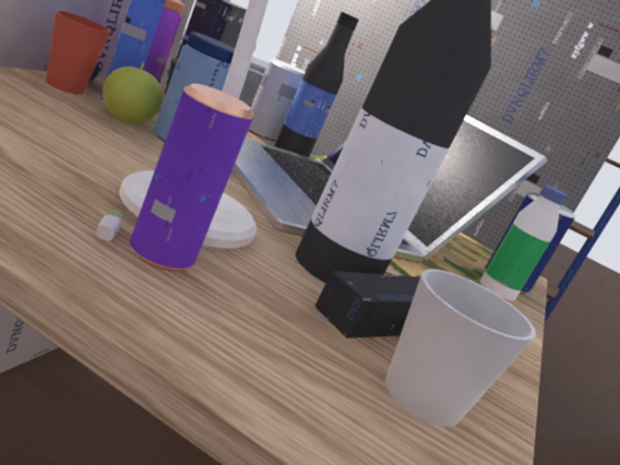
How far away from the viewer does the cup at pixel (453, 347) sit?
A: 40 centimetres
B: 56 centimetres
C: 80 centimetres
A: 40 centimetres
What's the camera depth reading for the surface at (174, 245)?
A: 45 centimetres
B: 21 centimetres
A: 45 centimetres
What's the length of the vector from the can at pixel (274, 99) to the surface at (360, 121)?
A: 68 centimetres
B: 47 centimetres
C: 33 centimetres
B: 47 centimetres
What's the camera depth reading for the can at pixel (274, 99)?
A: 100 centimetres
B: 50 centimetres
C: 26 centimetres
A: 100 centimetres
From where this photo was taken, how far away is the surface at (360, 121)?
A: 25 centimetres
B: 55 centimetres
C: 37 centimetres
B: 55 centimetres
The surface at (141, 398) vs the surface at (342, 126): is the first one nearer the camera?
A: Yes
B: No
A: Yes
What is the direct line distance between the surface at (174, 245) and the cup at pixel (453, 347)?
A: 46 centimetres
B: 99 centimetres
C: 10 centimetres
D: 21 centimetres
D: 21 centimetres
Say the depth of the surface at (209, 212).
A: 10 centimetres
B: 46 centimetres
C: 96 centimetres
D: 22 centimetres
B: 46 centimetres
